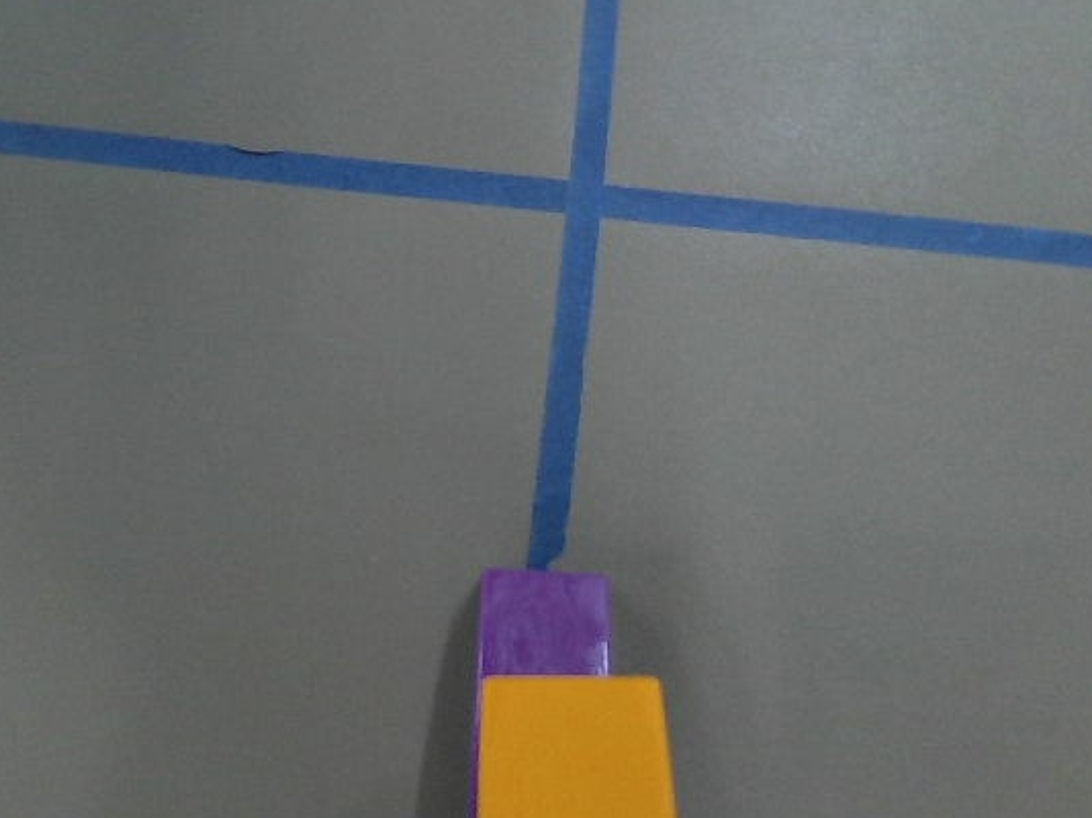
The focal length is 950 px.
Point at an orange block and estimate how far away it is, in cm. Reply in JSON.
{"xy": [575, 782], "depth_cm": 16.2}
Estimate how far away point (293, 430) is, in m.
0.257
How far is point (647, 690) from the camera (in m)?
0.171
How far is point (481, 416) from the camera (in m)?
0.257
